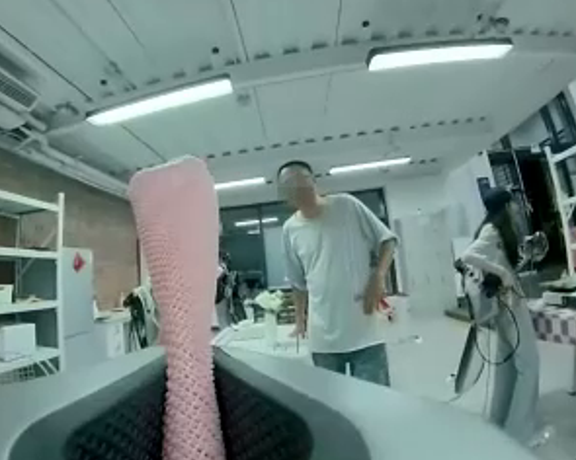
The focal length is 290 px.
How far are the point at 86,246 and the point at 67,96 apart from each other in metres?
2.062

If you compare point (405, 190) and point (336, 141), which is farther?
point (405, 190)

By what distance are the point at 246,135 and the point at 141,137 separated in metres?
1.304

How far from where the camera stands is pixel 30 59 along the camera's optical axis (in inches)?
51.70

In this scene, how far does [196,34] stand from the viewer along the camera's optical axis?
68.39 inches

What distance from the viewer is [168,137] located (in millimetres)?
3180

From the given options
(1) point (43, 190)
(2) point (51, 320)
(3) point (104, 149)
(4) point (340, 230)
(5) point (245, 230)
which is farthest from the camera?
(5) point (245, 230)

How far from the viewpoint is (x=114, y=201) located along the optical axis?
12.933ft

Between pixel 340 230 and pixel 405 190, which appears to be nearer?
pixel 340 230

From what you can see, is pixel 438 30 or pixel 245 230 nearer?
pixel 438 30

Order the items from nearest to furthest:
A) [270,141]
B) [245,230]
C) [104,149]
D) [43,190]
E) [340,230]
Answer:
[340,230]
[43,190]
[104,149]
[270,141]
[245,230]

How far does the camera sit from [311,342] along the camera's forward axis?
1570mm

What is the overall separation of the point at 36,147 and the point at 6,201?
33.36 inches

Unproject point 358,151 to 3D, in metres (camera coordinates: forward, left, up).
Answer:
(4.080, -0.993, 1.062)

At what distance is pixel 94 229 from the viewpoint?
11.207 ft

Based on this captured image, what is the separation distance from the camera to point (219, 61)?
2091 mm

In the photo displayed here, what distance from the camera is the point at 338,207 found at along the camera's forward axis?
61.24 inches

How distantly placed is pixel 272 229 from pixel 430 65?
3.382 meters

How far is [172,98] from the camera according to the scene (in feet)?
6.082

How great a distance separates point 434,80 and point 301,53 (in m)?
1.627

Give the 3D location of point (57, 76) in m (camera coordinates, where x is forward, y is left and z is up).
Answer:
(1.614, 1.716, 1.191)

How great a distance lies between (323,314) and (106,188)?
343.5 cm

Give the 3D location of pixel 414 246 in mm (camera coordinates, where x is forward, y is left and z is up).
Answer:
(5169, -2175, -299)
